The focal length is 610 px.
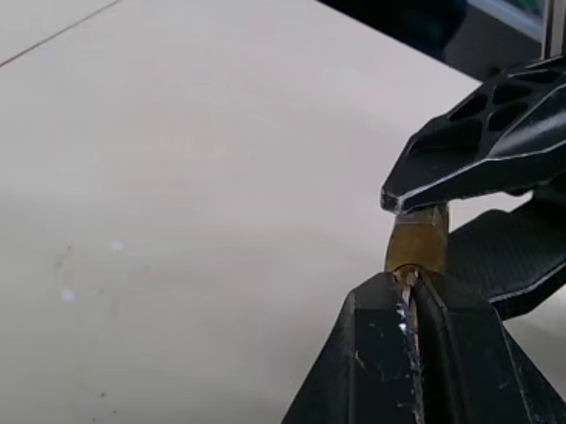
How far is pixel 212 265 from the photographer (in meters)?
0.254

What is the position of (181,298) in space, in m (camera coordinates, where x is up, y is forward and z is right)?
(-0.033, 0.234, -0.038)

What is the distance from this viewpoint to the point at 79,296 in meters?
0.218

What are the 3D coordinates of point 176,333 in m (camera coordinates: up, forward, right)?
(-0.044, 0.220, -0.037)

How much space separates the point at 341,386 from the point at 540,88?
8.2cm

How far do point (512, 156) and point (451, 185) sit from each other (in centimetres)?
1.4

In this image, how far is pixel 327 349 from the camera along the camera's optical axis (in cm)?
7.4

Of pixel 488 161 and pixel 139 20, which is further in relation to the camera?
pixel 139 20

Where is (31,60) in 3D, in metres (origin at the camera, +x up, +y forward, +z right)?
(0.075, 0.321, -0.124)

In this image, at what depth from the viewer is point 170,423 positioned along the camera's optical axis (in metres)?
0.192

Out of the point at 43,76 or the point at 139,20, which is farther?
the point at 139,20

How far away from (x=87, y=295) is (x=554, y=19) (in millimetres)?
172

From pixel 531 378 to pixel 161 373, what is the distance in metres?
0.158

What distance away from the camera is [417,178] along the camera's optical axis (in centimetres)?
10.2

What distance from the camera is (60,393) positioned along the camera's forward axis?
18.6cm

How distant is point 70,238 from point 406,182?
17.0 centimetres

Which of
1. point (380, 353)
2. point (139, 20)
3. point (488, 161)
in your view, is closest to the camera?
point (380, 353)

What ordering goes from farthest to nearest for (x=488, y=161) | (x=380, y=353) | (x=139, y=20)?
(x=139, y=20), (x=488, y=161), (x=380, y=353)

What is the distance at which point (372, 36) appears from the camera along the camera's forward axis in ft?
2.091

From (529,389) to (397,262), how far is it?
0.111 ft

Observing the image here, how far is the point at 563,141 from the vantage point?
114 millimetres

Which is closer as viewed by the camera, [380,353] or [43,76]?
[380,353]

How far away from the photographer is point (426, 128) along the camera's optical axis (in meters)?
0.112
